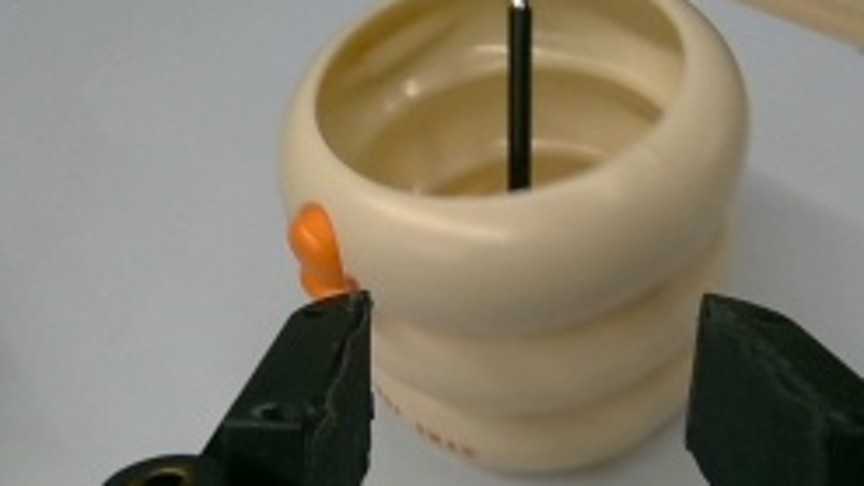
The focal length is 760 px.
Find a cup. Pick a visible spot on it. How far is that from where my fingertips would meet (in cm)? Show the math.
Where the fingertips would meet: at (516, 351), depth: about 11.2 cm
Cup: at (536, 284), depth: about 14.0 cm
Ahead = object depth - fingertip depth = 14.0 - 11.2 = 2.8 cm
Right of the fingertips: about 0.6 cm
Down from the fingertips: about -1.0 cm
Straight-line distance = sqrt(ahead^2 + right^2 + down^2) = sqrt(2.8^2 + 0.6^2 + (-1.0)^2) = 3.0 cm
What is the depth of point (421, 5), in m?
0.184
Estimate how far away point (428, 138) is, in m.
0.202
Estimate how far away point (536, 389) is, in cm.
16.8
